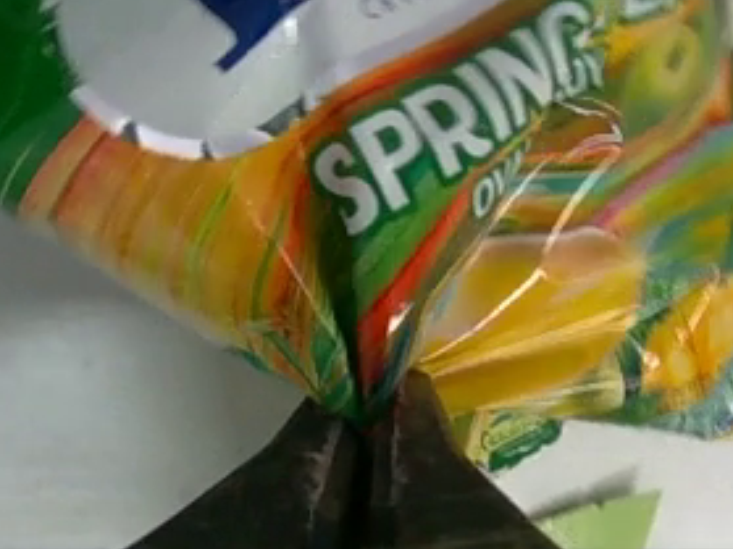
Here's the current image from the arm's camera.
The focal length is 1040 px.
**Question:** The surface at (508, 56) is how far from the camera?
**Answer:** 11.7 centimetres

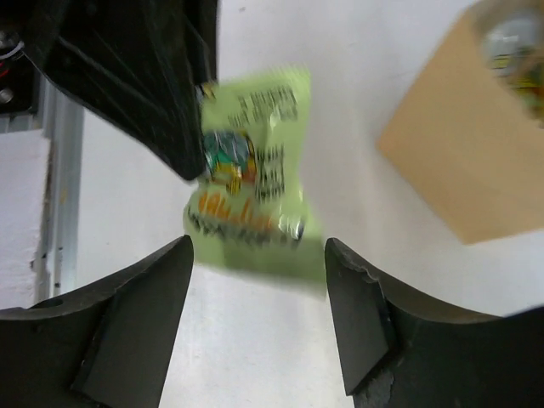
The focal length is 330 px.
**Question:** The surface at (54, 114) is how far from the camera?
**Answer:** 41.7 centimetres

